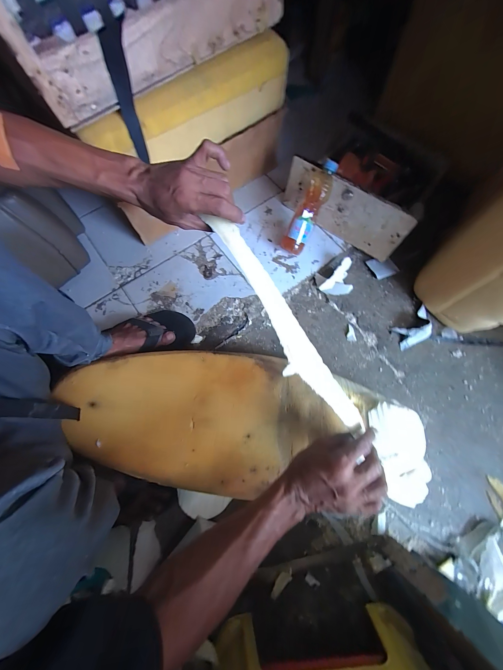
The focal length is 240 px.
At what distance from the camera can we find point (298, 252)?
2.221 ft

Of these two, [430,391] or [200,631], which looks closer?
[200,631]

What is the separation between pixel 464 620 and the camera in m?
0.318

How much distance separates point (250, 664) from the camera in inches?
14.33

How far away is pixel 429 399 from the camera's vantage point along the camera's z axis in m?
0.588

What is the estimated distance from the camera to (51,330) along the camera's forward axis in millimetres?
378

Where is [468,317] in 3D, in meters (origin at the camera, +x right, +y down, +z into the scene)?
(0.524, -0.042, 0.577)

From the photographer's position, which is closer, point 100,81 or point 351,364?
point 100,81

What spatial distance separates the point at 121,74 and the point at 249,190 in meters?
0.423

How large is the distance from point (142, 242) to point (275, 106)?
50.7 centimetres

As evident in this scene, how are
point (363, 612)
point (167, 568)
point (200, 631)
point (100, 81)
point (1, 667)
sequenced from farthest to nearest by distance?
point (363, 612) → point (100, 81) → point (167, 568) → point (200, 631) → point (1, 667)

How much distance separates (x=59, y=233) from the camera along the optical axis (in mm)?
522

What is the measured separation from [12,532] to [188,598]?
0.190 m

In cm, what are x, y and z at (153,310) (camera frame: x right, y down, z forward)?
(-26.6, -6.7, 64.9)

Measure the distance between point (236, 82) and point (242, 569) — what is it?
853mm

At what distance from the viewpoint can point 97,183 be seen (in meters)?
0.303

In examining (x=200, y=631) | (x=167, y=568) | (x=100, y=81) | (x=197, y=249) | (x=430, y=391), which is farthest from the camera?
(x=197, y=249)

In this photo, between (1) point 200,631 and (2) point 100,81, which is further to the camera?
(2) point 100,81

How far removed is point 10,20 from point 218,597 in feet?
2.474

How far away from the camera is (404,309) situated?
2.197ft

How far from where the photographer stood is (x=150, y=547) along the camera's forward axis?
491 mm

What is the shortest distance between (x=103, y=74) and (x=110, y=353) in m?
0.498

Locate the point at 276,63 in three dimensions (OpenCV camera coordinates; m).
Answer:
(0.058, -0.620, 0.547)
